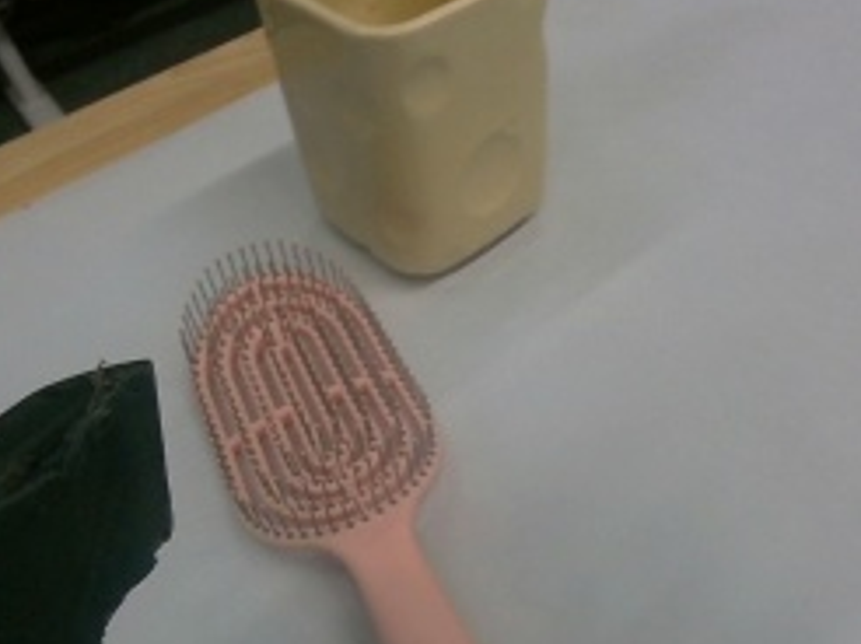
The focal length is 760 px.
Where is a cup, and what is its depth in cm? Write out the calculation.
Position in the image: (449, 159)
Endpoints: (288, 110), (544, 110)
Size in pixels = 544 - 288 = 256 px
Actual size ≈ 9.7 cm
Depth = focal length × actual size / size in pixels = 760 × 9.7 / 256 = 28.8 cm
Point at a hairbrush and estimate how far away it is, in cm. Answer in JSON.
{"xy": [316, 411], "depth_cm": 26.4}
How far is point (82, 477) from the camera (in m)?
0.072
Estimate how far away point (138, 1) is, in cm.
182.8
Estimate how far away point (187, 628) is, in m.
0.230
